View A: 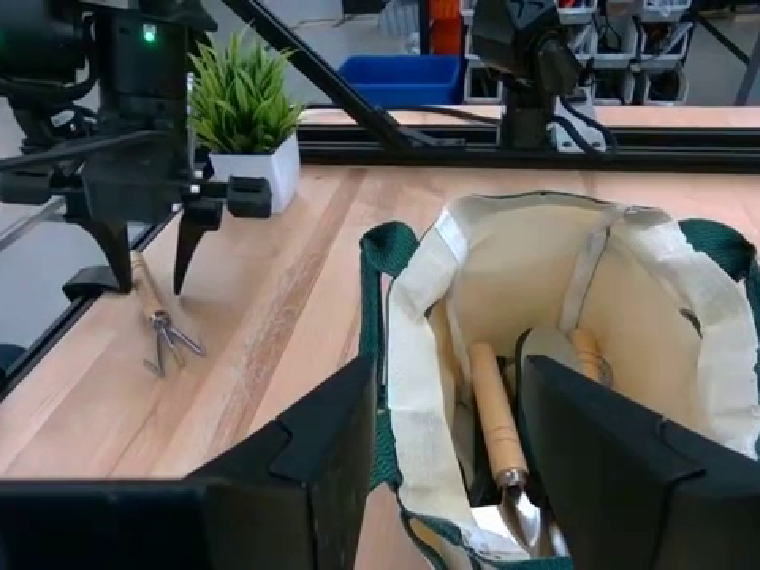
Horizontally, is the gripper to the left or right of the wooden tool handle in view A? left
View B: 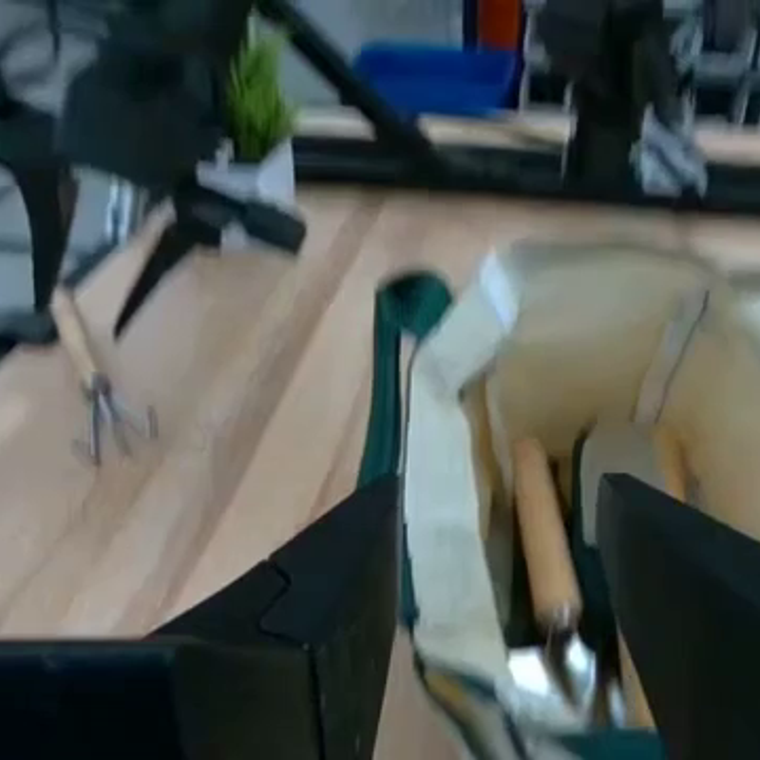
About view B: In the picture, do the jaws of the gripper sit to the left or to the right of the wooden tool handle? left
